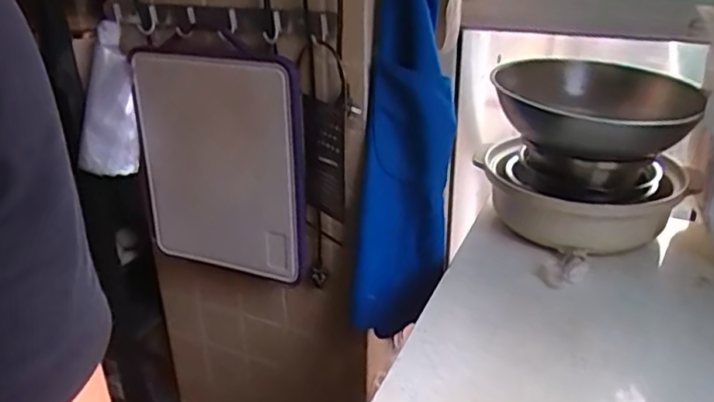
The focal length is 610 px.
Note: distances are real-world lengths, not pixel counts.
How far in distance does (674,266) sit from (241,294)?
2.472ft

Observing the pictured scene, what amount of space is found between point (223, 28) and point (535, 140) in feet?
1.603

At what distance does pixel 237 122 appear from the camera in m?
0.944

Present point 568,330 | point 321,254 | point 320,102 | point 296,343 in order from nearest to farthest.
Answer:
point 568,330 → point 320,102 → point 321,254 → point 296,343

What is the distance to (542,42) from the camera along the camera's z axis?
45.19 inches

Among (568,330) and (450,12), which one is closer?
(568,330)

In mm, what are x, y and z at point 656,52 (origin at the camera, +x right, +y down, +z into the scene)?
(506, -252, 1031)

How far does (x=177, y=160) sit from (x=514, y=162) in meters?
0.569

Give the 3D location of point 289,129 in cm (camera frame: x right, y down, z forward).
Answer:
(-10.2, -10.7, 91.2)

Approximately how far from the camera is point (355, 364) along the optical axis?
3.582ft

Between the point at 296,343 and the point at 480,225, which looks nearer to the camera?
the point at 480,225

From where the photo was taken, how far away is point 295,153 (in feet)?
3.050

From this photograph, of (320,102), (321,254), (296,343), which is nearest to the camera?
(320,102)

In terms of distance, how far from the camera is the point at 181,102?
973mm

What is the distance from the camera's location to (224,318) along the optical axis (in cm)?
121.7

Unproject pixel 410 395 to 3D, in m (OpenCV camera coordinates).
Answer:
(0.057, 0.209, 0.656)

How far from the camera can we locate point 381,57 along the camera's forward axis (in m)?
0.838

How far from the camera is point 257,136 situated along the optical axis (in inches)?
37.00

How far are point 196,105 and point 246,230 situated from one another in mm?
217

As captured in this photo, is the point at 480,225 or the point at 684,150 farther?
the point at 480,225

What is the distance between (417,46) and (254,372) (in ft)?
2.475

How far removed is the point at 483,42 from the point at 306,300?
0.663 metres

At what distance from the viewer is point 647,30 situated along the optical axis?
0.945 meters
